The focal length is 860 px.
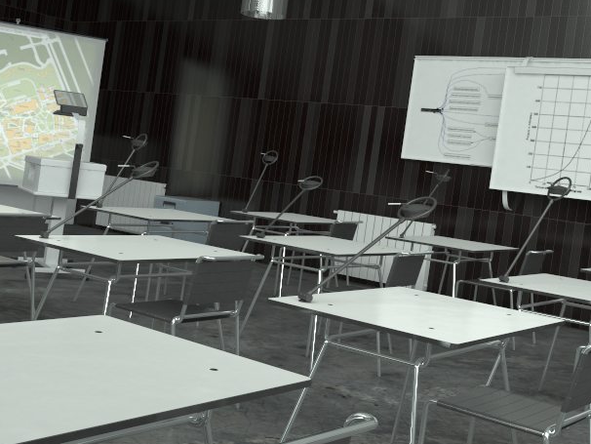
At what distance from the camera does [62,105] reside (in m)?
6.74

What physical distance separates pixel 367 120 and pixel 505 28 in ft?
5.30

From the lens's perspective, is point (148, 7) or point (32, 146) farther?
point (148, 7)

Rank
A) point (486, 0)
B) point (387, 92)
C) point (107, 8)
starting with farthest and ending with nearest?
point (107, 8) > point (387, 92) > point (486, 0)

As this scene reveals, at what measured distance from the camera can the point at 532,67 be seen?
730cm

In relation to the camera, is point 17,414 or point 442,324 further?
point 442,324

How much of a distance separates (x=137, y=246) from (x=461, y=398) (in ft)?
5.58

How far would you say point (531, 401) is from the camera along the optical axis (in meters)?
2.97

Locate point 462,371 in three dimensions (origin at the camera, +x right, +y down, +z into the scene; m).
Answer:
(0.99, 0.88, 5.22)

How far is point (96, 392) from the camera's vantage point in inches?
63.3

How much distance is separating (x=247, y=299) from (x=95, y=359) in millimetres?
5050

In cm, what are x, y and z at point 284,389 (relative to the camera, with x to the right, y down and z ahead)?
(-2, 35, 182)

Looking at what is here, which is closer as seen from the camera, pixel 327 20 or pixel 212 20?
pixel 327 20

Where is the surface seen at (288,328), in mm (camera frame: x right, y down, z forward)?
(-50, 712, 5887)

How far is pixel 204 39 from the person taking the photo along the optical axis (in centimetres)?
989

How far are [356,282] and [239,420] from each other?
4.92m

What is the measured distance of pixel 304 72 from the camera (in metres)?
9.03

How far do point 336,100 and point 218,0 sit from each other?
2.11 m

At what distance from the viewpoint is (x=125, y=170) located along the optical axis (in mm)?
10566

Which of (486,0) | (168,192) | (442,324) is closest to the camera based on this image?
(442,324)

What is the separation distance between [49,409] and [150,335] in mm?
661

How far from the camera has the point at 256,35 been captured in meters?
9.44

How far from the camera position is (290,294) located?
7.39 metres
